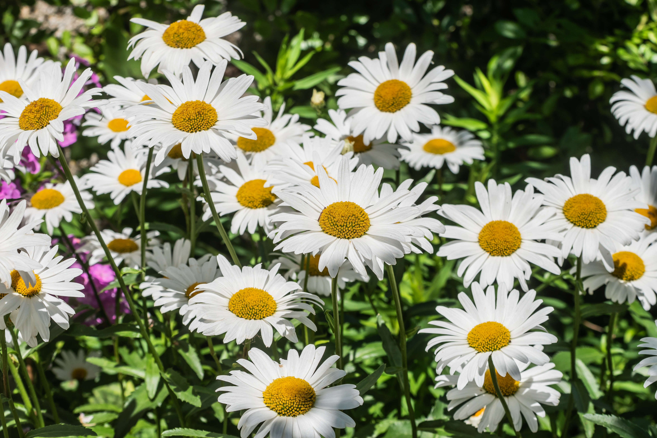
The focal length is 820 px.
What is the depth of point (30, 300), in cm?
44.5
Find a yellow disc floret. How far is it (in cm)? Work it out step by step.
Location: (289, 397)
Edge pixels: (262, 395), (315, 397)
Span in pixels = √((315 − 262)² + (397 − 395)²) = 53 px
Actual span ≈ 2.7 cm
Distance from the camera = focal length × actual span ÷ span in pixels = 820 × 2.7 ÷ 53 = 41.8 cm
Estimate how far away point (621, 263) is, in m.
0.518
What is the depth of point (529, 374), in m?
0.490
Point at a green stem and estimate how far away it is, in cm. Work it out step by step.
Location: (215, 211)
Edge pixels: (196, 155), (236, 265)
Span in pixels = √((236 − 196)² + (265 − 155)²) = 117 px
Actual span ≈ 6.4 cm
Distance from the camera = focal length × actual span ÷ span in pixels = 820 × 6.4 ÷ 117 = 44.9 cm
